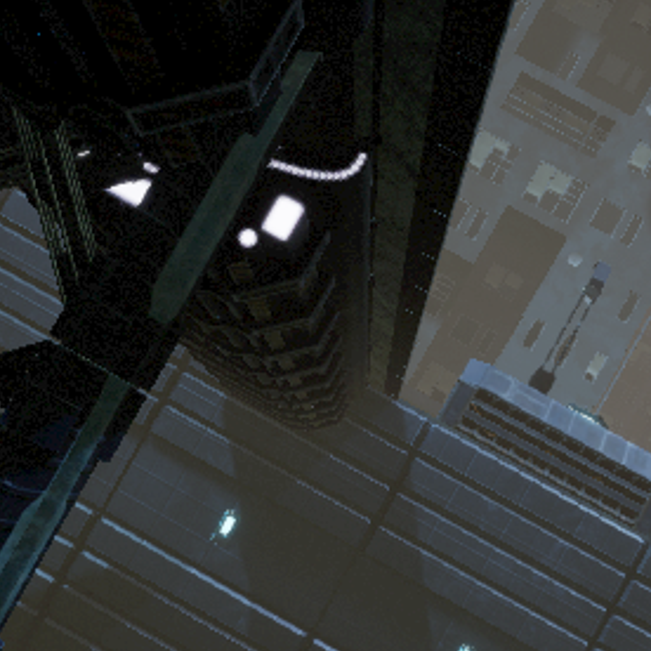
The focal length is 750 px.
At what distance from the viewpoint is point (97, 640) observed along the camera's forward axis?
17239 mm

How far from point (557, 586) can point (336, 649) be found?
558 centimetres

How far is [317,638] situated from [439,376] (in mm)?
21610

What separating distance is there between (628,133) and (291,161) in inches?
1258

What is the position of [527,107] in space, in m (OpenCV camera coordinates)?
(9.13, -9.22, 36.79)

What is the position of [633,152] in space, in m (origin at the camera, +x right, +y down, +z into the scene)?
(13.47, -7.06, 35.09)

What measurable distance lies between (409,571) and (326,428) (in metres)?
4.00

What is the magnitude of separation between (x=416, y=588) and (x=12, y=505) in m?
14.1

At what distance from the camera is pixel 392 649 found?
55.9 feet

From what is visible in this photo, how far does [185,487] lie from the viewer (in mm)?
18311

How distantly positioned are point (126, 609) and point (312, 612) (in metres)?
4.54

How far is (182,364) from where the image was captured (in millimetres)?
19119

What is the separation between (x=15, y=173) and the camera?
7.09 m

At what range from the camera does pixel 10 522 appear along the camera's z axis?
502 cm

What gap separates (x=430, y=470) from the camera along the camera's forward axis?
705 inches

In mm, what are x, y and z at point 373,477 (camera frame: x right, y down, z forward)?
(1193, 3832, 18141)

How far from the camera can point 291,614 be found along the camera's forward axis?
1737 centimetres

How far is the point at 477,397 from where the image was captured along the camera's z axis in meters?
19.0
